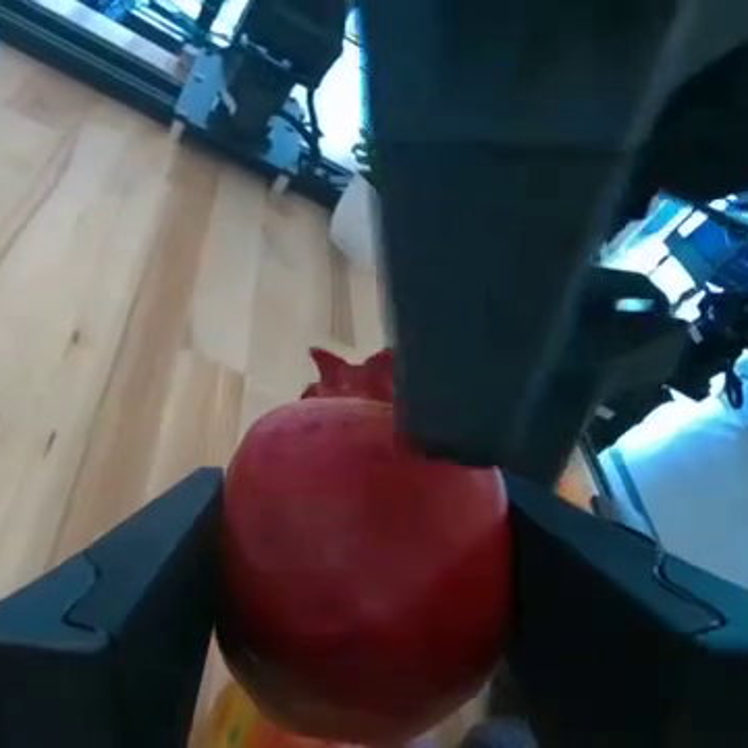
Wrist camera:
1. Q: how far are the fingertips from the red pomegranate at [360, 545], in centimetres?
2.8
